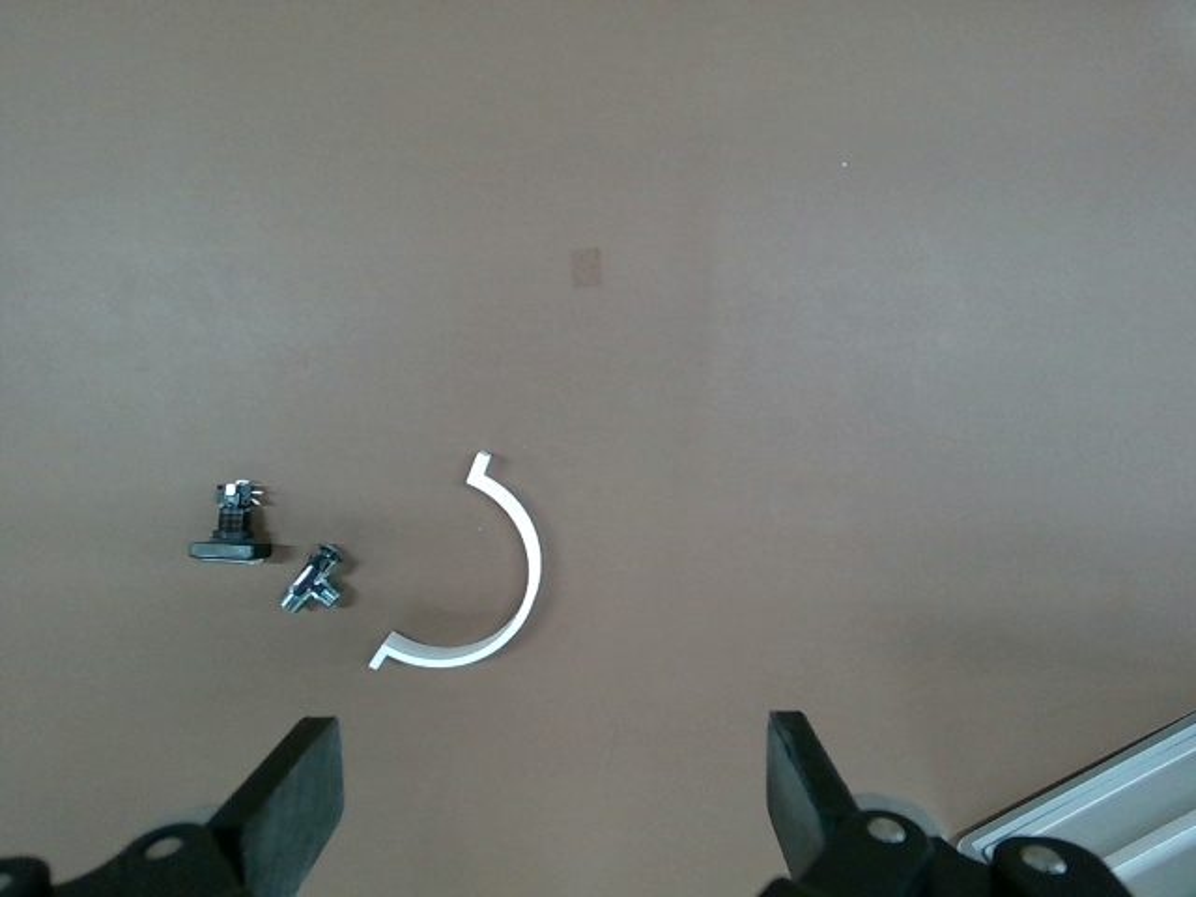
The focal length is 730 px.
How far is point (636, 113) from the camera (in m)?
0.556
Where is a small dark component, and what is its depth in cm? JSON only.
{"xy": [234, 546], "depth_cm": 56.6}
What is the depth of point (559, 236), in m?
0.564
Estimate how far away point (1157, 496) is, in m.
0.578
